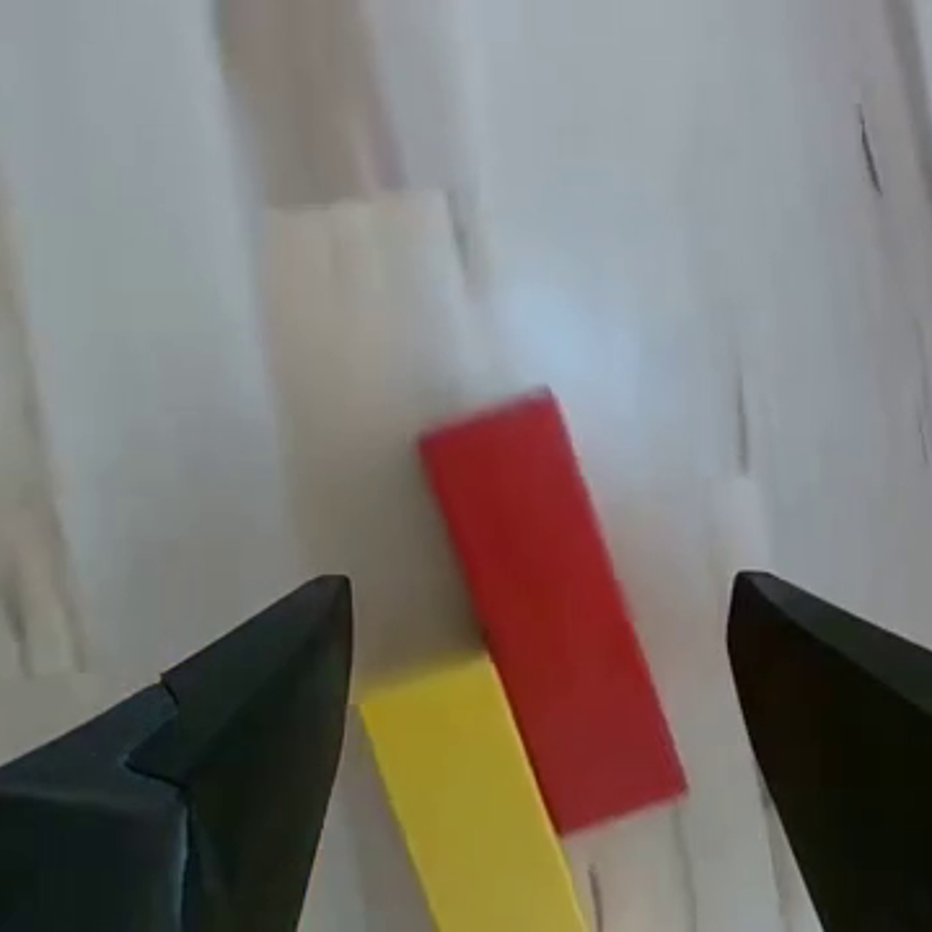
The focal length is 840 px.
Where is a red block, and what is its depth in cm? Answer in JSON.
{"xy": [544, 601], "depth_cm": 14.6}
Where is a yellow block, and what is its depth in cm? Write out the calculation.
Pixel: (467, 793)
Opposite edges: (403, 835), (536, 786)
Apparent size = √((536 − 403)² + (835 − 786)²) = 142 px
Physical size ≈ 2.4 cm
Distance from the camera = focal length × physical size ÷ apparent size = 840 × 2.4 ÷ 142 = 14.2 cm
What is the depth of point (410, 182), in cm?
15.4
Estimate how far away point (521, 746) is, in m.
0.14
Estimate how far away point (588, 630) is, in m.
0.15
